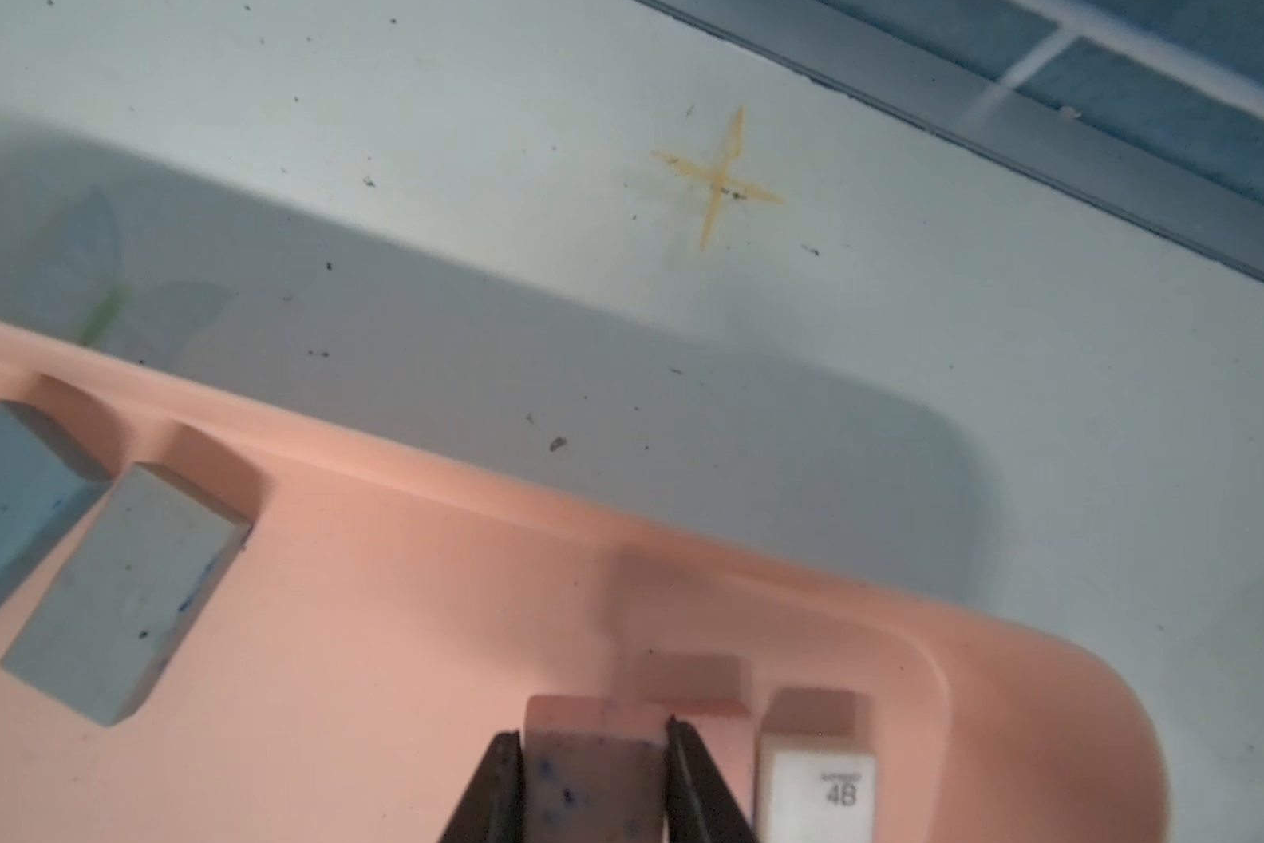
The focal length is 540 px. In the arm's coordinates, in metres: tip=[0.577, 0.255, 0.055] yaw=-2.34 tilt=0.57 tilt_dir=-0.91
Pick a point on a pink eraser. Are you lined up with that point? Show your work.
Pink eraser: pixel (596, 746)
Going straight down, the gripper lands at: (580, 747)
Error right in the picture ≈ 0.001 m
Error up in the picture ≈ 0.005 m
Picture right, in the arm's axes = (cos(yaw), sin(yaw)) = (cos(-2.34), sin(-2.34)) = (-0.696, -0.718)
Picture up, in the arm's axes = (-sin(yaw), cos(yaw)) = (0.718, -0.696)
Move = error right × picture right + error up × picture up = 0.001 × (-0.696, -0.718) + 0.005 × (0.718, -0.696) = (0.003, -0.004) m
New position = tip + move = (0.577, 0.255) + (0.003, -0.004) = (0.580, 0.251) m
Distance to move = √(0.003² + (-0.004)²) = 0.005 m
Lined up (within 0.02 m)? 0.005 < 0.02, so yes
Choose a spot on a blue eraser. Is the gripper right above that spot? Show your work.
Blue eraser: pixel (101, 635)
Going straight down, the gripper lands at: (580, 747)
Error right in the picture ≈ -0.098 m
Error up in the picture ≈ 0.014 m
Picture right, in the arm's axes = (cos(yaw), sin(yaw)) = (cos(-2.34), sin(-2.34)) = (-0.696, -0.718)
Picture up, in the arm's axes = (-sin(yaw), cos(yaw)) = (0.718, -0.696)
Move = error right × picture right + error up × picture up = -0.098 × (-0.696, -0.718) + 0.014 × (0.718, -0.696) = (0.078, 0.061) m
New position = tip + move = (0.577, 0.255) + (0.078, 0.061) = (0.655, 0.316) m
Distance to move = √(0.078² + 0.061²) = 0.099 m
Lined up (within 0.02 m)? 0.099 ≥ 0.02, so no
